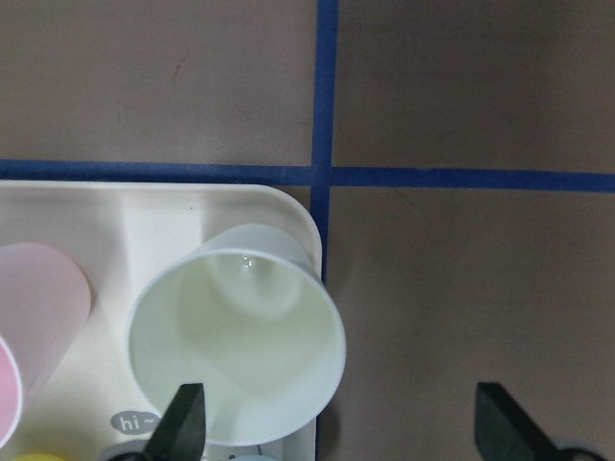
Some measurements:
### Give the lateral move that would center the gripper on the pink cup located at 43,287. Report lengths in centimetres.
left: 12.8

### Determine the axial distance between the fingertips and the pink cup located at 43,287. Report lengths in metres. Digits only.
0.034

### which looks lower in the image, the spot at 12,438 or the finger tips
the spot at 12,438

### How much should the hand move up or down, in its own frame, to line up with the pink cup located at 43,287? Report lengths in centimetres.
up: 3.0

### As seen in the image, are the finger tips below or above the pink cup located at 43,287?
below

